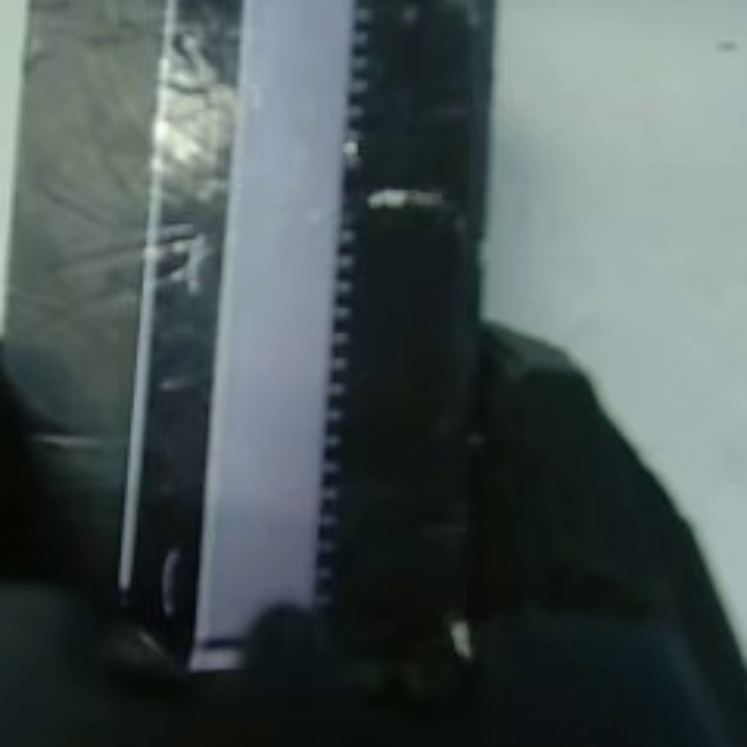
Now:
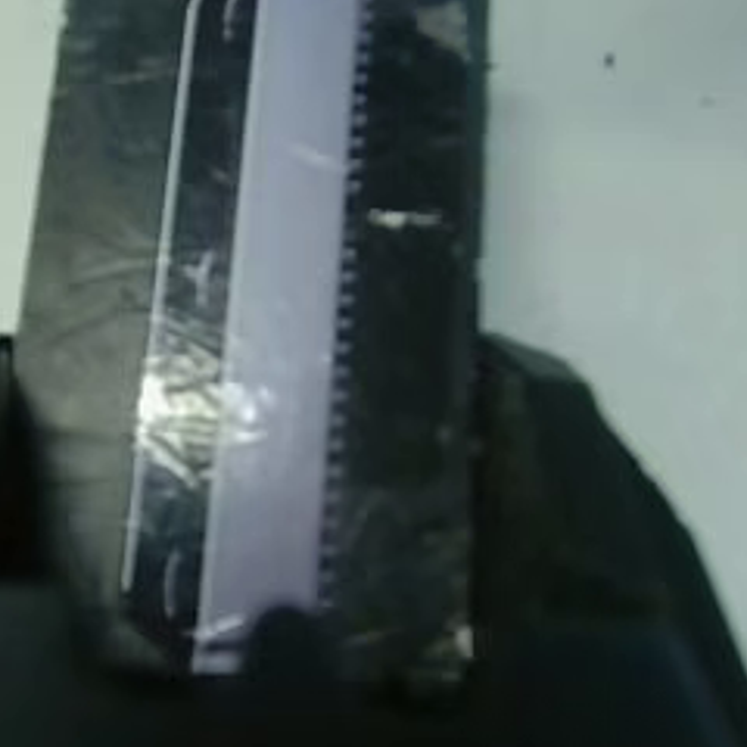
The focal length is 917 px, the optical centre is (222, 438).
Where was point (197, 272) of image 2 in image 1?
moved
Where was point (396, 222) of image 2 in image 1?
moved
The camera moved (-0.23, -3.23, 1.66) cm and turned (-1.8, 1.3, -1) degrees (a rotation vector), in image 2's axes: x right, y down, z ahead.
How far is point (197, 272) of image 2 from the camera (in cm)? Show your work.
Same point in image 1: it moved, so can't triangulate
Depth ≈ 9.9 cm
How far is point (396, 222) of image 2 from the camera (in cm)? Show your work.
Same point in image 1: it moved, so can't triangulate
Depth ≈ 9.8 cm
